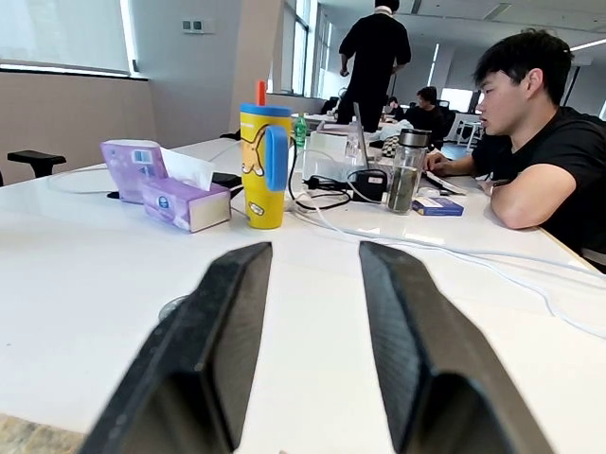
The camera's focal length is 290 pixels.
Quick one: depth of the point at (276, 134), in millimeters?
403
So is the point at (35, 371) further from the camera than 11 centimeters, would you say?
yes
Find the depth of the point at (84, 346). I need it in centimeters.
24.9
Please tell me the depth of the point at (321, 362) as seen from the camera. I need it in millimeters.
261
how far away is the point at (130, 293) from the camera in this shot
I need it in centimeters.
31.9
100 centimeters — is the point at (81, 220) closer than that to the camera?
yes
